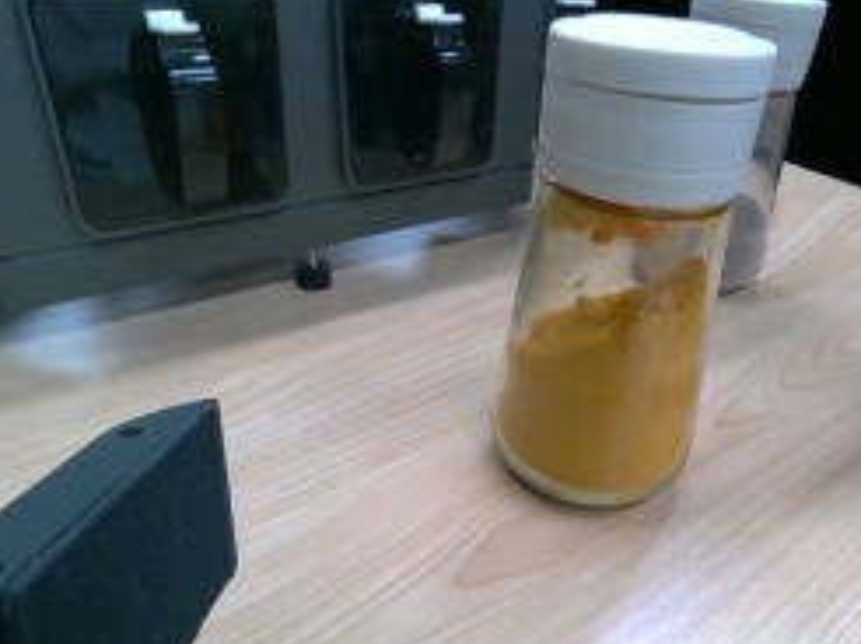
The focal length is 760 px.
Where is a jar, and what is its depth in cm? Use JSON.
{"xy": [656, 78], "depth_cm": 16.9}
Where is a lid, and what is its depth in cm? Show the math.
Pixel: (778, 12)
Edges: (692, 10), (812, 47)
Size in the image = sqrt((812 - 692)**2 + (47 - 10)**2) = 126 px
Actual size ~ 5.3 cm
Distance = focal length * actual size / size in the image = 760 * 5.3 / 126 = 32.0 cm
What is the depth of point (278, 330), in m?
0.312
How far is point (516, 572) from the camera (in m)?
0.211
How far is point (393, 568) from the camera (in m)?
0.207
